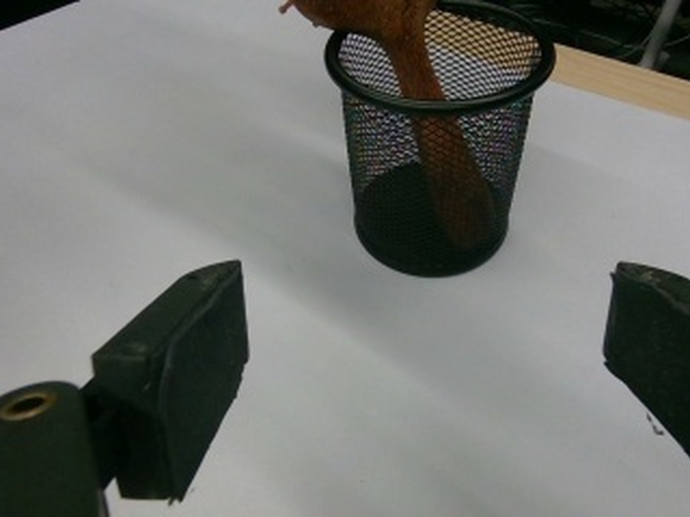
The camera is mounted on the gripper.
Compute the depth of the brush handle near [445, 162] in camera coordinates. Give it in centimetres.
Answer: ~18.0 cm
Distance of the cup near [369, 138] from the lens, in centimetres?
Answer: ~18.6 cm
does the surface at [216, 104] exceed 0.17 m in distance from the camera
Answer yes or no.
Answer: Yes
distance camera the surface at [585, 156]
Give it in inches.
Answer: ~10.9 in
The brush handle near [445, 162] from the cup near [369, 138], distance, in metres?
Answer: ~0.031 m
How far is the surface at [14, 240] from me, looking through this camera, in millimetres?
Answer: ~276 mm
